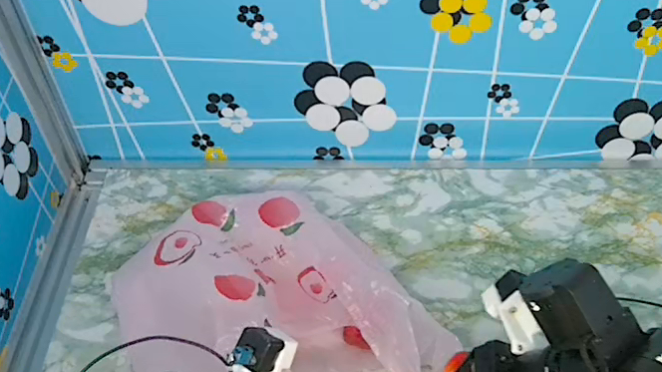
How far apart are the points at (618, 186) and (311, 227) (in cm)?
54.2
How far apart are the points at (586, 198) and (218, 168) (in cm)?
61.8
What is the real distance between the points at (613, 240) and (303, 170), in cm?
51.1
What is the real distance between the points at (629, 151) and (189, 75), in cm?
73.7
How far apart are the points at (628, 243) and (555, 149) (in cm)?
21.6
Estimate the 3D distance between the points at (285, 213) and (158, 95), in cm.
35.6
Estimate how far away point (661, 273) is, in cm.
109.5
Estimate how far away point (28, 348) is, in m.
1.040
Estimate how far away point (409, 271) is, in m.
1.099
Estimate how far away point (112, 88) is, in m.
1.153
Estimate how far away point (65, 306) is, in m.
1.063
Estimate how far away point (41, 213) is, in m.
1.180
